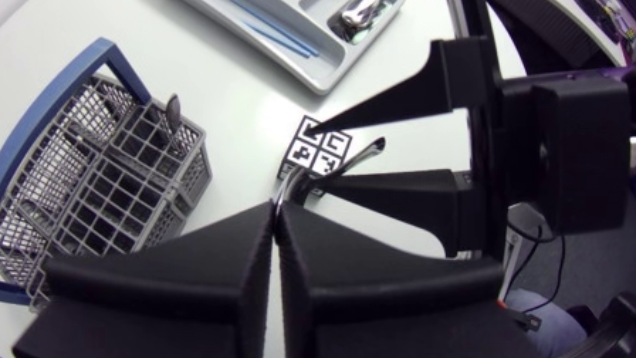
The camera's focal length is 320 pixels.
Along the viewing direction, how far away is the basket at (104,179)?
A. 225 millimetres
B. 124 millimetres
A.

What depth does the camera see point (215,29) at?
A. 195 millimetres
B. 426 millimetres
B.

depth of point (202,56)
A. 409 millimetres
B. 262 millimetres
A.

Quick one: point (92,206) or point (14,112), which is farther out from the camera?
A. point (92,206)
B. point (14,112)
B.

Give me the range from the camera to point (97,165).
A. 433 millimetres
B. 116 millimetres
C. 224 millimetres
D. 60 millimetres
C.

